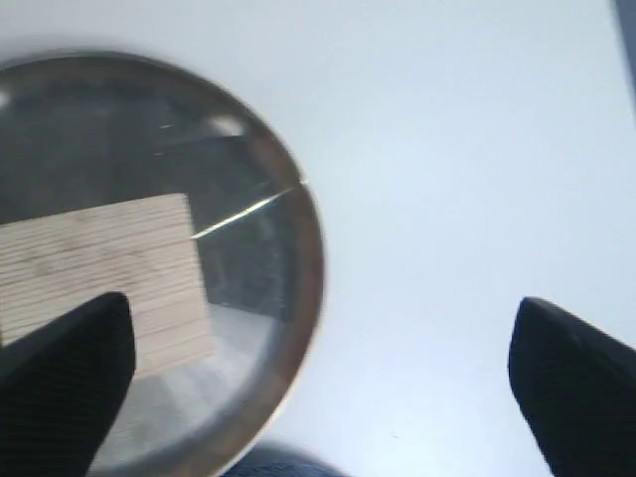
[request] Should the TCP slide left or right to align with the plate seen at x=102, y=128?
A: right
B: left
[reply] B: left
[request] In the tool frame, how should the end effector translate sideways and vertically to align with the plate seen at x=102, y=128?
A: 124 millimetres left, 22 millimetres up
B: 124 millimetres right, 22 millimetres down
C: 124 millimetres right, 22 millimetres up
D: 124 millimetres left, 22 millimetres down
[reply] A: 124 millimetres left, 22 millimetres up
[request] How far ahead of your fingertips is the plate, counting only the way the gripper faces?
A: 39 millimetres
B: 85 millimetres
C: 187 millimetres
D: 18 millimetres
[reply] C: 187 millimetres
